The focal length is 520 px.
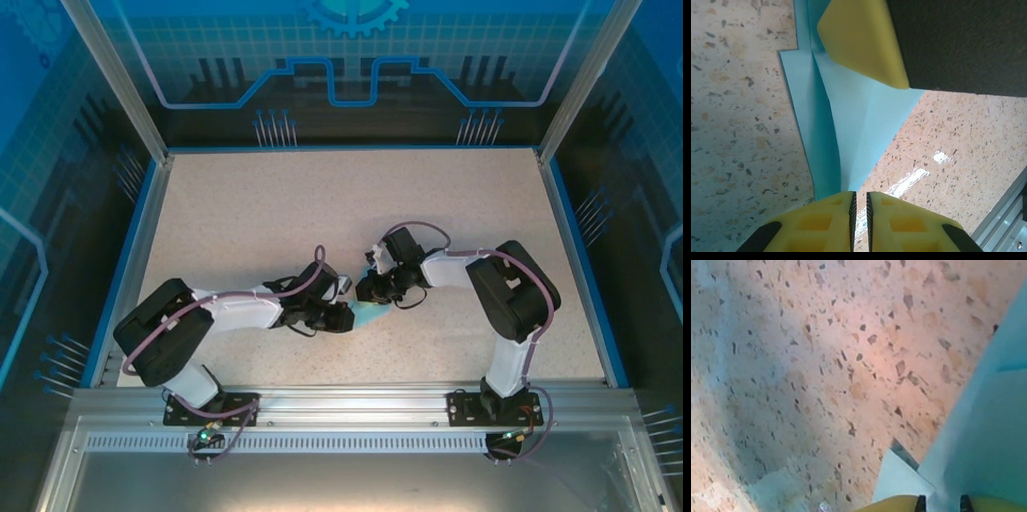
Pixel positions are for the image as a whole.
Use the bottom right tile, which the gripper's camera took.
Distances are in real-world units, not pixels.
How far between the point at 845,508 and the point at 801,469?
0.065ft

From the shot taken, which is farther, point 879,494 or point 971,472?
point 879,494

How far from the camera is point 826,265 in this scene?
0.357 ft

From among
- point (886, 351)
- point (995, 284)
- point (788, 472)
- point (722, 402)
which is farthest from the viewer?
point (722, 402)

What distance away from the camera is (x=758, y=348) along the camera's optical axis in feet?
0.489

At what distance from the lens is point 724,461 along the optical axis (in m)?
0.205

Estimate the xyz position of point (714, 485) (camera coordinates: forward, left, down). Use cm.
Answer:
(22.4, 5.8, 3.9)

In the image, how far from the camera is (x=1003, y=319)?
7.5cm

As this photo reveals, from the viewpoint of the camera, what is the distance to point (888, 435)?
110 millimetres

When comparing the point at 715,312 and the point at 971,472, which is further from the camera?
the point at 715,312

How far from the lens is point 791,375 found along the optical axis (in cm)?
13.7

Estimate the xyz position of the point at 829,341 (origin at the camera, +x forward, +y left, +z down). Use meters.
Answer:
(0.117, 0.006, -0.010)

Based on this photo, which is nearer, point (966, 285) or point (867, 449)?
point (966, 285)

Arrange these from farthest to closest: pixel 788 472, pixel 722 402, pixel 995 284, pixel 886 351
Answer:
pixel 722 402
pixel 788 472
pixel 886 351
pixel 995 284

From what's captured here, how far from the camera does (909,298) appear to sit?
0.091 m

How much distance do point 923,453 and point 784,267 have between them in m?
0.055

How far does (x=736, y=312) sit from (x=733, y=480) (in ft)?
0.243

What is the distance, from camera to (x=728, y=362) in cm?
17.1

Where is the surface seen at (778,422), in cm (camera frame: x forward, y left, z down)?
(15.3, 2.2, 1.0)

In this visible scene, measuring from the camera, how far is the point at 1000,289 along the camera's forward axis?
0.073 metres

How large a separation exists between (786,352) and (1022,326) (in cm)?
7.7

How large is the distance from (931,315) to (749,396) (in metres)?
0.091

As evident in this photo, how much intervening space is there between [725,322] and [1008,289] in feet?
0.360
